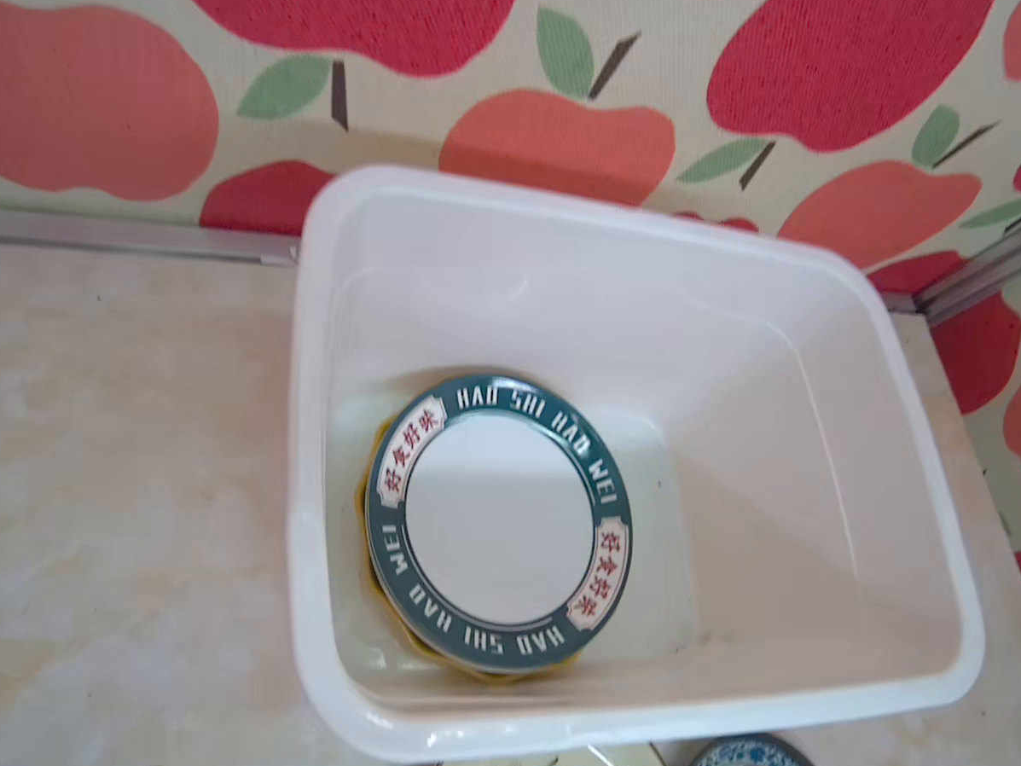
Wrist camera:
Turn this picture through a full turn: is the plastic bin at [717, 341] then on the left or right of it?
right
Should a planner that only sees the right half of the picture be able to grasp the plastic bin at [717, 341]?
yes
